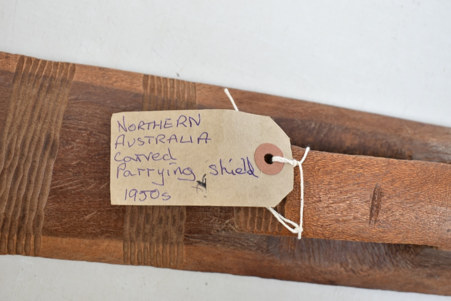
Question: How far from the camera would you say the white string @ (293, 164) is? Use cm. A rough figure will do. Answer in a sentence.
Answer: The camera sees the white string @ (293, 164) at a depth of 19 centimeters.

Question: What is the Euclidean distance between the point at (433, 102) and the white string @ (293, 164)? Use cm. A rough figure will do. Answer in a sentence.
Answer: The estimated distance from the white string @ (293, 164) to the point at (433, 102) is 13 centimeters.

Question: Which one is closer to the lens, the paper tag @ (195, 158) or the point at (433, 102), in this image? Answer in a sentence.
Answer: Looking at the paper tag @ (195, 158) and the point at (433, 102), what sits nearer the lens is the paper tag @ (195, 158).

Question: Tell me how far it is between the point at (448, 185) and the paper tag @ (195, 158). Use cm. A rough figure will do. Answer in a sentence.
Answer: The straight-line distance between the point at (448, 185) and the paper tag @ (195, 158) is 12 centimeters.

